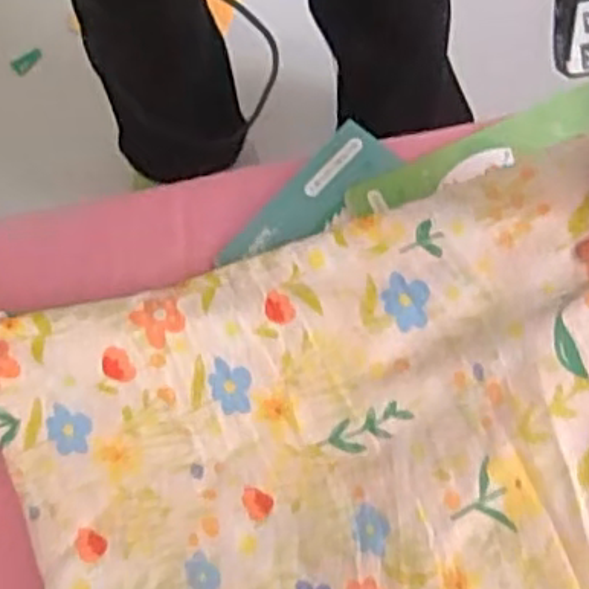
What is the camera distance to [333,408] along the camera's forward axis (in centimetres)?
51.1

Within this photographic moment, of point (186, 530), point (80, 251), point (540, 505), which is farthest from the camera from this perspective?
point (80, 251)

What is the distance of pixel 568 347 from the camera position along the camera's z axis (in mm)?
471

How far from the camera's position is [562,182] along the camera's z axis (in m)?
0.49

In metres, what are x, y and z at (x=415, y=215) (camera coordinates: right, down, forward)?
(0.075, -0.048, 0.521)

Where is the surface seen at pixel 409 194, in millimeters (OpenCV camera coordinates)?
(78, -67, 572)

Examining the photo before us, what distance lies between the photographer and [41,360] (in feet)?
1.72

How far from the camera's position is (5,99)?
3.721 feet

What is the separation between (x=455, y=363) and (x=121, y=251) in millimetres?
235

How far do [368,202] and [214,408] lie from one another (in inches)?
6.71

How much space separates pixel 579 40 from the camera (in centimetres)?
39.8

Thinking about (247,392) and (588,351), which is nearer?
(588,351)

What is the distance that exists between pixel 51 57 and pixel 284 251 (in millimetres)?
727

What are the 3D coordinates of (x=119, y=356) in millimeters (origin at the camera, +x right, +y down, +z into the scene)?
(-103, 37, 522)

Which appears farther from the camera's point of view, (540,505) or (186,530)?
(186,530)

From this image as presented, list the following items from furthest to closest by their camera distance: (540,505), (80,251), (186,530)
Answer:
(80,251), (186,530), (540,505)

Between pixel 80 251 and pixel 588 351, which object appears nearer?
pixel 588 351

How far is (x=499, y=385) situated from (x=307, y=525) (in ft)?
0.45

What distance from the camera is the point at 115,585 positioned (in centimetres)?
51.3

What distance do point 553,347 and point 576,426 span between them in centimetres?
4.5

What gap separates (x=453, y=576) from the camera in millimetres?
457

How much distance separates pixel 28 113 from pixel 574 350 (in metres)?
0.88

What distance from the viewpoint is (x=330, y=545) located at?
49.0cm
